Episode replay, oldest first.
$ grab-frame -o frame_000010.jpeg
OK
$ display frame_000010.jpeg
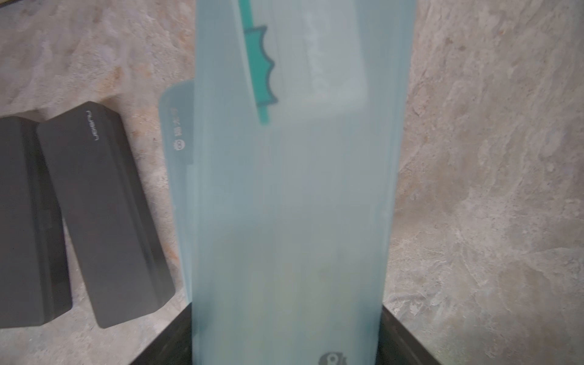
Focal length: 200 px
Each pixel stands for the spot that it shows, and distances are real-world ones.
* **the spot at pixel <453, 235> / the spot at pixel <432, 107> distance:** 11.3 centimeters
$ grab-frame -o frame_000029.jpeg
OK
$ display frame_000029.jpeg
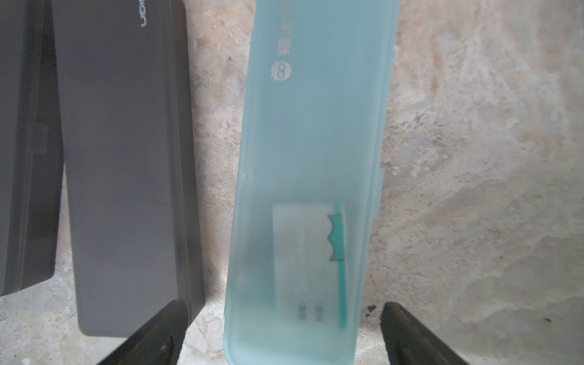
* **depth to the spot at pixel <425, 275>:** 11.9 centimeters
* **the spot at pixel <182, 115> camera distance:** 12.6 centimeters
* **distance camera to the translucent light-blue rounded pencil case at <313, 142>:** 11.5 centimeters
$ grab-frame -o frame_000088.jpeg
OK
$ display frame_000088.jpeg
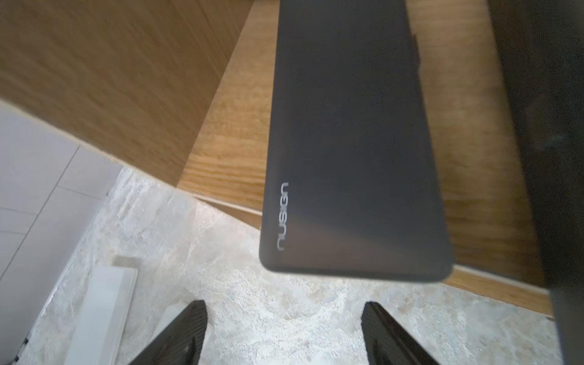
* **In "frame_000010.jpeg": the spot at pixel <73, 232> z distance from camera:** 20.3 centimeters
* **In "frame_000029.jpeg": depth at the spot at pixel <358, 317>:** 12.3 centimeters
